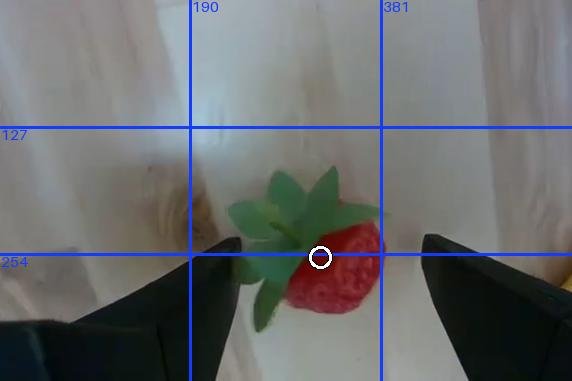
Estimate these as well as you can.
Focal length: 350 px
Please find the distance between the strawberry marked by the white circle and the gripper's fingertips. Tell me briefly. About 0.8 cm.
